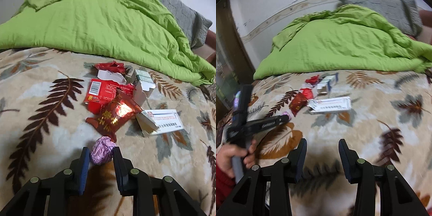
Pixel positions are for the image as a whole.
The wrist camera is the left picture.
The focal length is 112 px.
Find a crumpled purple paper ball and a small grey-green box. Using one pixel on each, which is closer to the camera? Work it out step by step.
Crumpled purple paper ball: at (102, 149), depth ≈ 11.8 cm
Small grey-green box: at (142, 82), depth ≈ 19.6 cm
Comparison: 11.8 < 19.6
Answer: crumpled purple paper ball
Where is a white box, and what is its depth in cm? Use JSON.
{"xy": [162, 120], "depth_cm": 18.6}
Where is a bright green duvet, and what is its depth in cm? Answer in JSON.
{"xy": [102, 27], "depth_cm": 30.4}
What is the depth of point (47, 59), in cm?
24.9
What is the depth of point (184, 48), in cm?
38.5
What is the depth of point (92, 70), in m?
0.262
